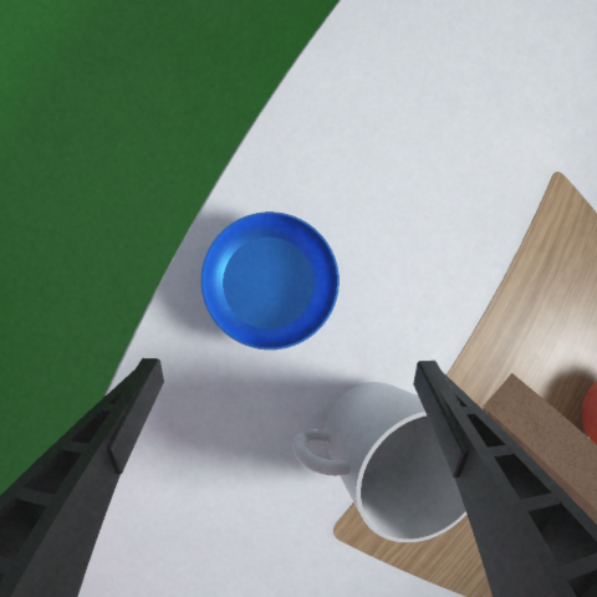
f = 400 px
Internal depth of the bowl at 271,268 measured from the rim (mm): 28
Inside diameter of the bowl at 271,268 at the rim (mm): 102
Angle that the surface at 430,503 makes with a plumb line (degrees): 1
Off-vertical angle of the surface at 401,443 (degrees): 90
